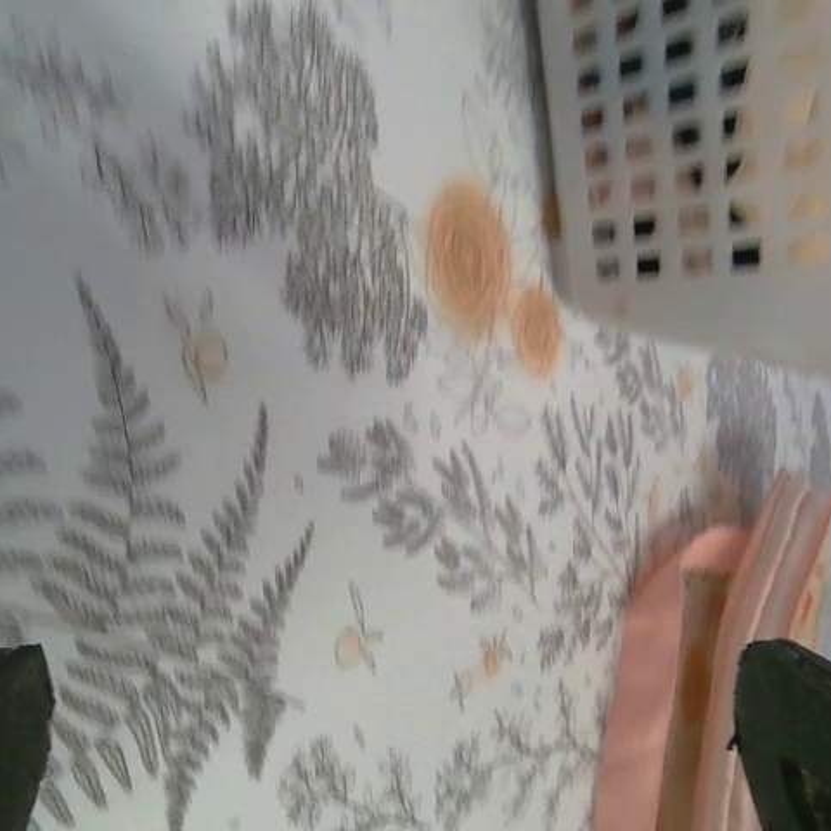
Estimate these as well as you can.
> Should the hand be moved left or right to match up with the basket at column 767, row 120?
right
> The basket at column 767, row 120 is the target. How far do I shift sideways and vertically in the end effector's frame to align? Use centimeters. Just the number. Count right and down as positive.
8.7, -6.0
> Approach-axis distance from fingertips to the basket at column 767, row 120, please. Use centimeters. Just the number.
11.4
